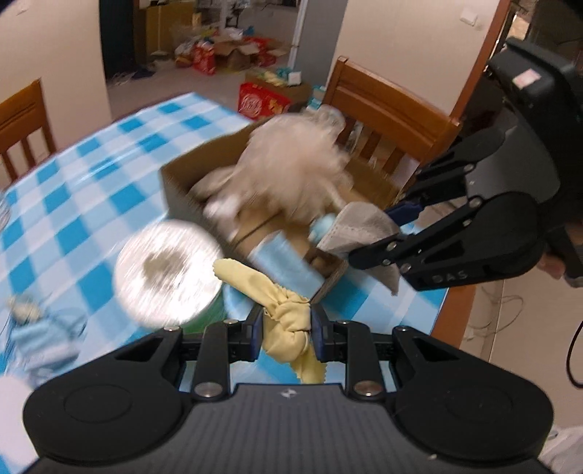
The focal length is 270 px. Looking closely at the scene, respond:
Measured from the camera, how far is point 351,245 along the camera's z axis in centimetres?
19.2

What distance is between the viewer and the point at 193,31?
8.719ft

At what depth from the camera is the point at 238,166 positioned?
0.341 metres

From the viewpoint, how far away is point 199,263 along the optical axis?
222 millimetres

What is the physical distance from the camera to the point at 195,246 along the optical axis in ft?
0.759

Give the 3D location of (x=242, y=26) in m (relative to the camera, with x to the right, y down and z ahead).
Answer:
(-0.759, -3.581, 3.349)

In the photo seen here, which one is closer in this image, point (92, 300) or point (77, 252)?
point (92, 300)

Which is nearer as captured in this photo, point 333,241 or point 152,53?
point 333,241

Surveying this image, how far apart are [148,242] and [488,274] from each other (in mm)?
255

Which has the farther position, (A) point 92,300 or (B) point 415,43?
(B) point 415,43

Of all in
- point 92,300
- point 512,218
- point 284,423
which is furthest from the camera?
point 92,300

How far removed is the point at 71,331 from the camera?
0.240m

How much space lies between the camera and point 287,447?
0.138 ft

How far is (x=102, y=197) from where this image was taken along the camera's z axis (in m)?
0.367

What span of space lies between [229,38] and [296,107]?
2083 millimetres

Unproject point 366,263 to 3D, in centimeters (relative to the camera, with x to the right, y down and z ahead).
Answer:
(5.4, 1.3, 18.7)

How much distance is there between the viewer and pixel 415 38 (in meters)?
1.131

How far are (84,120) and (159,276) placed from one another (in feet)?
6.978

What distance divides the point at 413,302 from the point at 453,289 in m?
0.096

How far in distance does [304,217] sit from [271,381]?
204 millimetres

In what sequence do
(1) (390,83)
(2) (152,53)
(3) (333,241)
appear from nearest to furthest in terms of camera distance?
(3) (333,241) < (1) (390,83) < (2) (152,53)

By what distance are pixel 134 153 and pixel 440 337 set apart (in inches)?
23.93

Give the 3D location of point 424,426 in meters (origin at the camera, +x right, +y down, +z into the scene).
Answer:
(0.029, 0.039, 0.043)
